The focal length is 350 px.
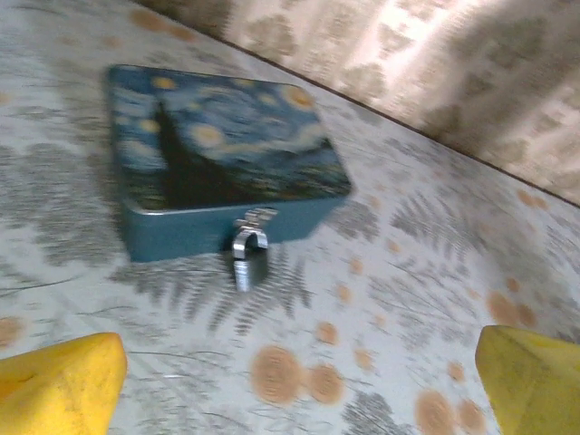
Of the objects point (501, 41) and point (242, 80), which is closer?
point (242, 80)

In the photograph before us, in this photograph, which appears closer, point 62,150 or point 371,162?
point 62,150

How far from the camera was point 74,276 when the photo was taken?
23.7cm

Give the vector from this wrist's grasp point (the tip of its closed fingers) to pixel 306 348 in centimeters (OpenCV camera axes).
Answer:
(0.9, 7.0, 18.7)

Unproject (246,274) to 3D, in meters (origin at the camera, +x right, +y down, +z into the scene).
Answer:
(-0.036, 0.043, 0.274)

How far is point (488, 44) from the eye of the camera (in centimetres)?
44.6

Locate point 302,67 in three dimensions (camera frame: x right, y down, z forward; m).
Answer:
(0.013, -0.209, 0.490)

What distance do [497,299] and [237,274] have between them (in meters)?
0.321

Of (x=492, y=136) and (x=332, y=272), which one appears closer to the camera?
(x=332, y=272)

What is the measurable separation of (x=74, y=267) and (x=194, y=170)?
0.107 m

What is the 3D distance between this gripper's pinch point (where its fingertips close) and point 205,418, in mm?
173

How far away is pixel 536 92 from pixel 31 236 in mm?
612

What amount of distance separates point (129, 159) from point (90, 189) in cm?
8.3

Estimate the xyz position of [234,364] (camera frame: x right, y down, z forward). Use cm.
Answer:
(-4.2, 10.5, 25.1)

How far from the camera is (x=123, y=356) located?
0.096 metres

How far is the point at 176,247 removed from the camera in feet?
0.847

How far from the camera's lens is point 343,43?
458 mm

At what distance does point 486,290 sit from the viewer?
413 millimetres

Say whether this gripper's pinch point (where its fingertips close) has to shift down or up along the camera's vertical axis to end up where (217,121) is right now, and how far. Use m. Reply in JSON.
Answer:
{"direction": "up", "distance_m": 0.107}

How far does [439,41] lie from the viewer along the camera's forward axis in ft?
1.469

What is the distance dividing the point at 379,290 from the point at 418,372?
79 millimetres

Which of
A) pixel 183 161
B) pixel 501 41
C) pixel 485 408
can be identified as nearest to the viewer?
pixel 183 161

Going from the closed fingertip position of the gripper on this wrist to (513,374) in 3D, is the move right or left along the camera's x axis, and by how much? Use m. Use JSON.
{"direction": "right", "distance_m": 0.048}

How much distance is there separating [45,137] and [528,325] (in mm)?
530

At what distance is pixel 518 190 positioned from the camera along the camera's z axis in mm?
587

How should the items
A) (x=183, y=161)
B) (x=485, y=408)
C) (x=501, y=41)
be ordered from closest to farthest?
(x=183, y=161) → (x=485, y=408) → (x=501, y=41)

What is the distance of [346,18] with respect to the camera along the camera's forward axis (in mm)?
434
